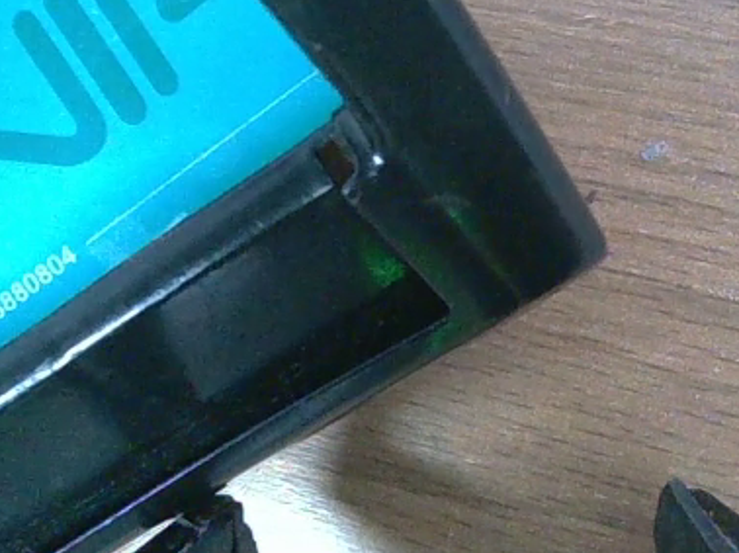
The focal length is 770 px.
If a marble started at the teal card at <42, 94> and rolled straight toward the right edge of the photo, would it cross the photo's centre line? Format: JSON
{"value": "yes"}

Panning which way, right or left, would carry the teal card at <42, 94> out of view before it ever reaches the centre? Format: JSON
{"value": "right"}

